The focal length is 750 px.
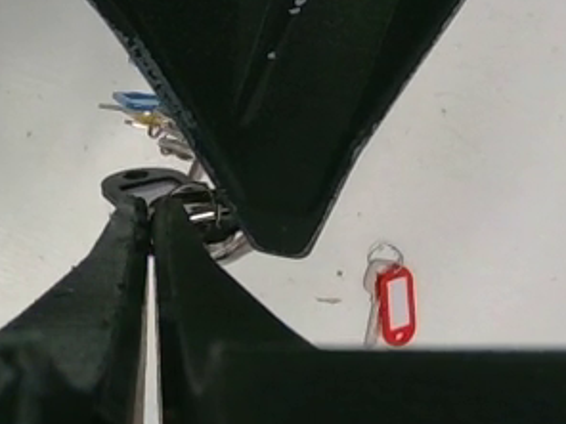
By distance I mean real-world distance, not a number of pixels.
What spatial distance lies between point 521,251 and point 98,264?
414mm

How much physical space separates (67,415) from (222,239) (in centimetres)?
12.0

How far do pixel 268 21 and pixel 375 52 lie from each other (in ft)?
0.066

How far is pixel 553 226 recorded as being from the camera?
1.601 ft

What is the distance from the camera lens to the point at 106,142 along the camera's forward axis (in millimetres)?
372

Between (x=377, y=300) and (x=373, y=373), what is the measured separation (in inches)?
16.56

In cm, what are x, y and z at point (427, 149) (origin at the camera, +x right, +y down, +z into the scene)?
(8.1, -3.7, 44.4)

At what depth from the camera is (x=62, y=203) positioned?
37.0cm

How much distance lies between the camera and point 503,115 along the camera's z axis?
1.507 feet

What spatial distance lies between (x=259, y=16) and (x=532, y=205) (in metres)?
0.387

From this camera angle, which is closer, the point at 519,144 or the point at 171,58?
the point at 171,58

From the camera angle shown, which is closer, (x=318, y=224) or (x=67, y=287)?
(x=67, y=287)

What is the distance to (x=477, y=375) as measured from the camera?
36mm

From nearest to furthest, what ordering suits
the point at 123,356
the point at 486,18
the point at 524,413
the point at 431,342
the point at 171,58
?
the point at 524,413 → the point at 123,356 → the point at 171,58 → the point at 486,18 → the point at 431,342

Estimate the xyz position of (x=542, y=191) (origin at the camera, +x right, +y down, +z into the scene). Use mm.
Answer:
(154, -14, 480)

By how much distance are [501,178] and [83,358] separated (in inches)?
16.67

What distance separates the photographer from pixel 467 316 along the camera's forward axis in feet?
1.565

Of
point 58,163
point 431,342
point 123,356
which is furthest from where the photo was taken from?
point 431,342

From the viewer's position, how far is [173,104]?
13.4 centimetres

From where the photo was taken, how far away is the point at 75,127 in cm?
36.5

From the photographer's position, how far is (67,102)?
0.361 meters

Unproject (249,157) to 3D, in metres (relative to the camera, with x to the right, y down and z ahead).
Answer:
(-0.007, -0.011, 0.144)

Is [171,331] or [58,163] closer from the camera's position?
[171,331]
